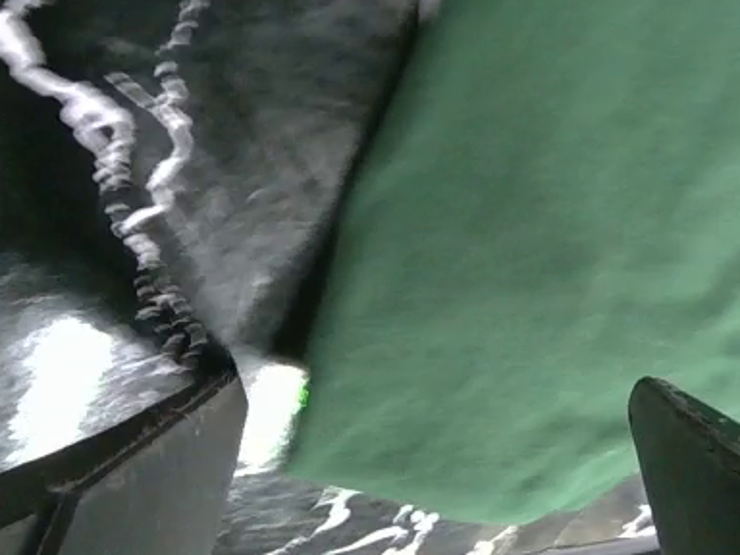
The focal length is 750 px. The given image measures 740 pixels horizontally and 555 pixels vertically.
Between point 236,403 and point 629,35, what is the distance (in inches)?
3.86

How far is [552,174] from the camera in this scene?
138 mm

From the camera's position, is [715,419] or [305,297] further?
[305,297]

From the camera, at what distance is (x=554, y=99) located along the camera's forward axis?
0.416ft

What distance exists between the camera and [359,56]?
0.111m

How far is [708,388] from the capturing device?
19.4 cm

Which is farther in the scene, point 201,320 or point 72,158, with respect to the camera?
point 201,320

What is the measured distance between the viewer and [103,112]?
105mm

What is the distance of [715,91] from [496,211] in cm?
4.8

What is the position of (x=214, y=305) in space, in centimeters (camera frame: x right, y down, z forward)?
(-2.7, 0.5, 13.6)

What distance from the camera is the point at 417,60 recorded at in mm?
113

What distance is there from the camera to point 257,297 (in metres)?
0.139

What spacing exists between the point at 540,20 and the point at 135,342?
88 mm

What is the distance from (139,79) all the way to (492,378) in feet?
0.318

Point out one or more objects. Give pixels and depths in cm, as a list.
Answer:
- green cloth [688, 149]: 14.4 cm

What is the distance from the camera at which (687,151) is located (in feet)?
0.474

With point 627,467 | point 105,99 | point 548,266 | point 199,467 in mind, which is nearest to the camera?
point 105,99

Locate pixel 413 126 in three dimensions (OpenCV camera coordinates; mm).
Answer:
(7, -24, 121)
